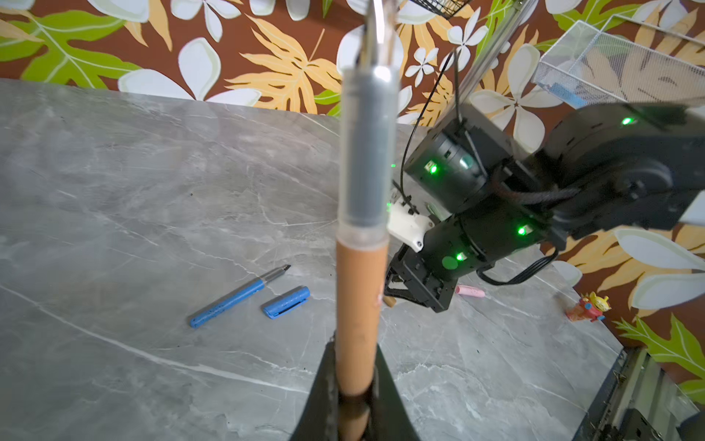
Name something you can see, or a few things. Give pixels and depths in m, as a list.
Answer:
- brown pen [358,305]: 0.059 m

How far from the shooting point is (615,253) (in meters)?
0.56

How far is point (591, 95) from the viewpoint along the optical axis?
1.639ft

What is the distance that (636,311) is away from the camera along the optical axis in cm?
54.3

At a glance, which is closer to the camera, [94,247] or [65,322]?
[65,322]

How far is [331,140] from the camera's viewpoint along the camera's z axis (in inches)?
22.28

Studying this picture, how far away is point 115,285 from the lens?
254 mm

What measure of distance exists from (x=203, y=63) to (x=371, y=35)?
0.53 m

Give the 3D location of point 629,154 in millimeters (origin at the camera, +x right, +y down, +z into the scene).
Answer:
(167, -35, 147)

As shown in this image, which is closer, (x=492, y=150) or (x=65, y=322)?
(x=492, y=150)

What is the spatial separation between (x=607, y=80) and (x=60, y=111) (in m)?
0.99

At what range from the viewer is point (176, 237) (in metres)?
0.30

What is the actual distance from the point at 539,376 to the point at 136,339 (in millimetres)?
540

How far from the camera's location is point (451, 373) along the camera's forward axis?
0.34 meters

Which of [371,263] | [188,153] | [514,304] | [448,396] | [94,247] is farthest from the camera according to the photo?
[514,304]

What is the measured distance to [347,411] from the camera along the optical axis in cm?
7.2

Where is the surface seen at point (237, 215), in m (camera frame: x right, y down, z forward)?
(-0.164, -0.004, 0.357)

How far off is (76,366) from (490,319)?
0.52 m
